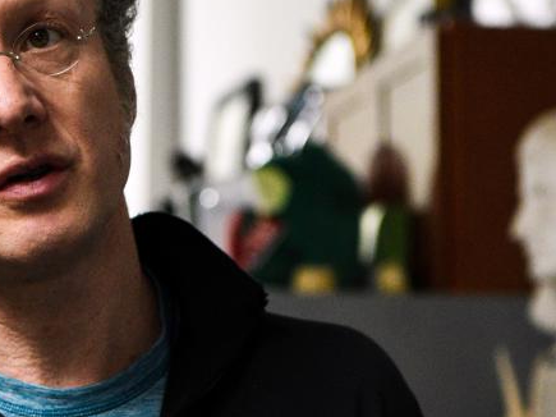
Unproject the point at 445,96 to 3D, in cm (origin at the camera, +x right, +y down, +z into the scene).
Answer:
(38, -26, 438)

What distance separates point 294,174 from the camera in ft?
15.2

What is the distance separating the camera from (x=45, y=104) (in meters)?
1.71

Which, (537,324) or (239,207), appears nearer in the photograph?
(537,324)

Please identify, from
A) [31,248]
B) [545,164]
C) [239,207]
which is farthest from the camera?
[239,207]

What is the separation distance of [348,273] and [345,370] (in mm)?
2813

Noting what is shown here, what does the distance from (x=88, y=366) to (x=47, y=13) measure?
1.08ft

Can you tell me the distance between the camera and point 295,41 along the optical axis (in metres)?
6.89

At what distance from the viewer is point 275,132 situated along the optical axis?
6339 millimetres

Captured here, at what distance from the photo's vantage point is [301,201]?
464cm

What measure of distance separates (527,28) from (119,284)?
2.68 meters

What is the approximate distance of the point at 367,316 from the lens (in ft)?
13.5

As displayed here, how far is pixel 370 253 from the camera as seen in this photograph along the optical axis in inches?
180

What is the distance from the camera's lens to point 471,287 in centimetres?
430

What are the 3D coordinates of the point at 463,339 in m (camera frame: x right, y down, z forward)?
(0.40, 0.29, 4.15)

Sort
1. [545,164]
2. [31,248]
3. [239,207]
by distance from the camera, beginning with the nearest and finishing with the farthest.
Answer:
[31,248]
[545,164]
[239,207]

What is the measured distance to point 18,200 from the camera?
5.47 ft

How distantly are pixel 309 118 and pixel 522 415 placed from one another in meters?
2.47

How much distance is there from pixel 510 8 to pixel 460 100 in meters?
0.50

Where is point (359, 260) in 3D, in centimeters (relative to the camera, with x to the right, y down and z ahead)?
(20, 13, 463)

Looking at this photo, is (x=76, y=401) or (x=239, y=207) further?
(x=239, y=207)

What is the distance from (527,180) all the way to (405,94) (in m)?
1.06
